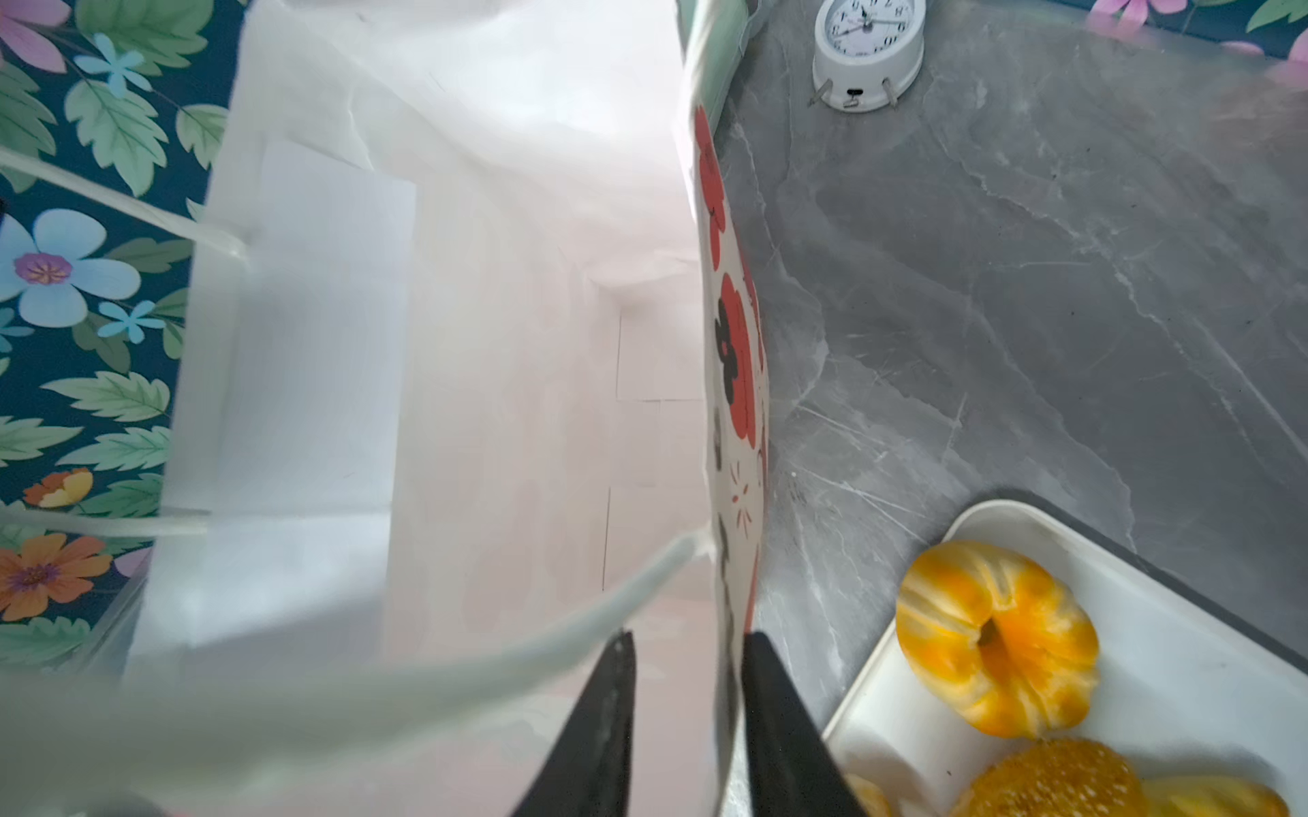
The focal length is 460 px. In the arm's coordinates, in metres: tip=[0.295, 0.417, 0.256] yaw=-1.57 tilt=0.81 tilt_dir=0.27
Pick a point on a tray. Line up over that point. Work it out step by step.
Tray: at (1201, 705)
Spot straight below the gripper: (678, 656)
Error right in the picture ~ 0.222 m
Error up in the picture ~ -0.057 m
Picture right, in the arm's axes = (cos(yaw), sin(yaw)) = (cos(-1.57), sin(-1.57)) = (0.001, -1.000)
Picture up, in the arm's axes = (-sin(yaw), cos(yaw)) = (1.000, 0.001)
Move = error right * picture right + error up * picture up = 0.222 * (0.001, -1.000) + (-0.057) * (1.000, 0.001) = (-0.057, -0.222) m
Target = tip + move = (0.295, 0.417) + (-0.057, -0.222) = (0.238, 0.195) m
Length of the move = sqrt((-0.057)**2 + (-0.222)**2) = 0.229 m
Already lined up (within 0.02 m)? 0.229 >= 0.02, so no
